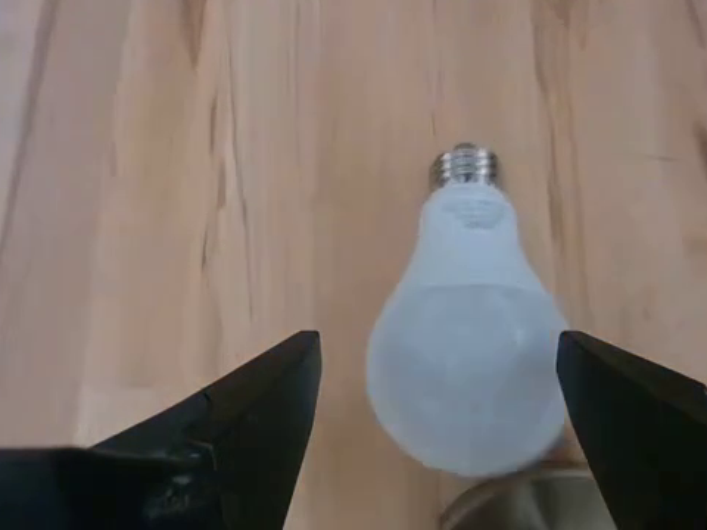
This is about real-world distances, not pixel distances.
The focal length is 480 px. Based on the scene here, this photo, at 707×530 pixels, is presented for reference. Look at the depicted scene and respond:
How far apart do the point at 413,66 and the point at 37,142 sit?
167 mm

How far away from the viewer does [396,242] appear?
180 millimetres

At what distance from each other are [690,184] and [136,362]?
218 millimetres

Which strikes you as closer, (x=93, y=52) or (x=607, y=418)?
(x=607, y=418)

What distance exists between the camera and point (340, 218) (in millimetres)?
187

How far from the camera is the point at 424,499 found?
0.158 meters

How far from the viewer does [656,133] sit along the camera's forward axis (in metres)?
0.169

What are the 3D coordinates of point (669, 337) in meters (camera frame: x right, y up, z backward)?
(0.109, -0.025, -0.153)

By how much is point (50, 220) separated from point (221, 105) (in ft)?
0.282

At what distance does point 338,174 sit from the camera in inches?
7.54

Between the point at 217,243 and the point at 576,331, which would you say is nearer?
the point at 576,331

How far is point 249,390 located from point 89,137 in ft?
0.626

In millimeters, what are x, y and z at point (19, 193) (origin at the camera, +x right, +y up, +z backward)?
(-142, 31, -219)

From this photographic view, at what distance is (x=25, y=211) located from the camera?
0.709 ft

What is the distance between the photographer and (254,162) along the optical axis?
0.656 feet

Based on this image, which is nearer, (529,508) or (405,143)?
(529,508)

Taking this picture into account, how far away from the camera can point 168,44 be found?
0.729ft
